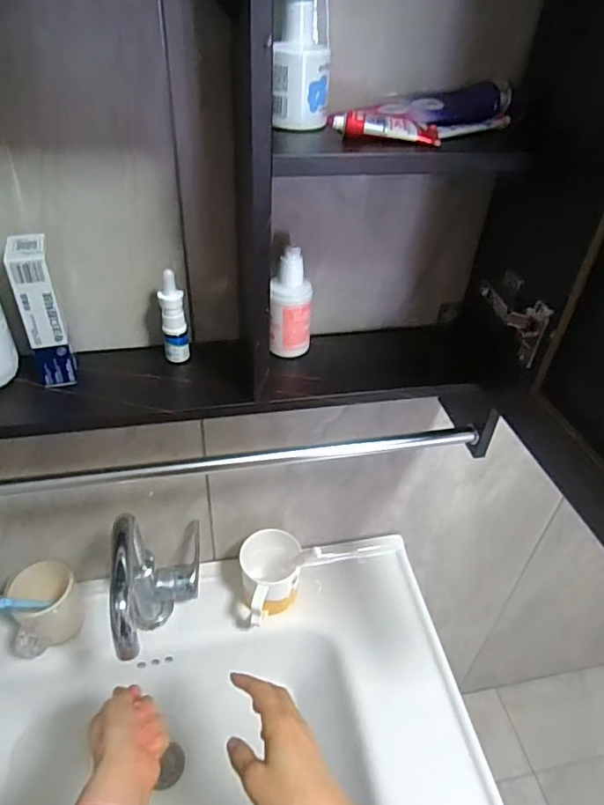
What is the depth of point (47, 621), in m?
0.688
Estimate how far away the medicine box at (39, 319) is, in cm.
48.7
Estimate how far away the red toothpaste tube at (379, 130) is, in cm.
40.9
